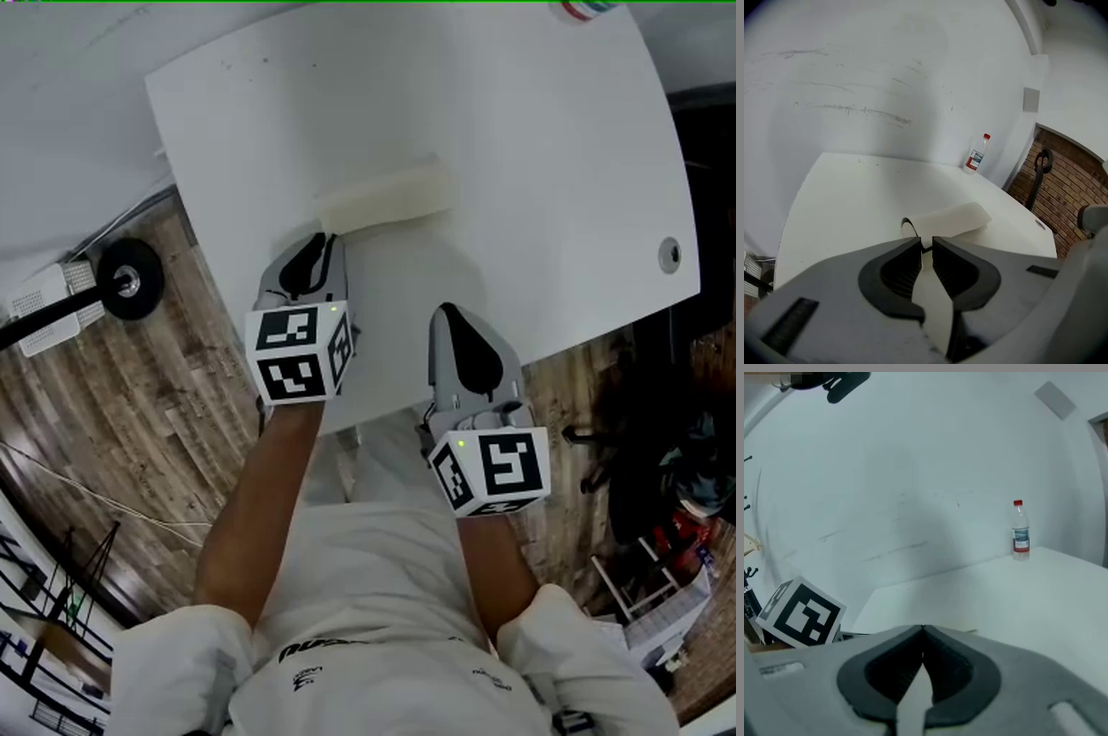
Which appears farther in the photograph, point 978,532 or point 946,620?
point 978,532

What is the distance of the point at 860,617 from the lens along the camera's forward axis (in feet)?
1.241

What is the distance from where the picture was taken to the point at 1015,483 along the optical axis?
0.487 metres

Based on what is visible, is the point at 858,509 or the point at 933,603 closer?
the point at 933,603

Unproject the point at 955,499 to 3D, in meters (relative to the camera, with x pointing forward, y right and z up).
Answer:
(0.499, 0.118, 0.216)

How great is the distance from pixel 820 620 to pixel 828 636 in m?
0.017

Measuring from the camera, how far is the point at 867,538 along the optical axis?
519mm

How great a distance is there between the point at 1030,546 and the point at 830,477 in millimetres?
968

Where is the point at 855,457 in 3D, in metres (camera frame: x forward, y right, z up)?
(0.442, -0.289, 0.403)

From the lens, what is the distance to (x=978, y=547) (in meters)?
0.543

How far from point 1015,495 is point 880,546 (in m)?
0.628

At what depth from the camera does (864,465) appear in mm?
454

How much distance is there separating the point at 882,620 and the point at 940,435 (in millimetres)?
704

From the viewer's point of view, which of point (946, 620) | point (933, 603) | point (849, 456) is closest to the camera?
point (946, 620)

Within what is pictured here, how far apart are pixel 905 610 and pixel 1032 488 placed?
74.1 centimetres

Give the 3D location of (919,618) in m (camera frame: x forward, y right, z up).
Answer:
(0.324, -0.016, -0.167)

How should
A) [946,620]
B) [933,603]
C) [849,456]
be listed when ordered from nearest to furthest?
[946,620] → [933,603] → [849,456]

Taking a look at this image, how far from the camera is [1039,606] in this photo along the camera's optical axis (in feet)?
0.771

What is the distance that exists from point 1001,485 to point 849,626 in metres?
1.008

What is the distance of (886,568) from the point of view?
0.548 meters

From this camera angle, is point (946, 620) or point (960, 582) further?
point (960, 582)

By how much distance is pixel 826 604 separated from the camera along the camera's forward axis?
0.110 m

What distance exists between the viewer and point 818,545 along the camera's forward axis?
0.515m
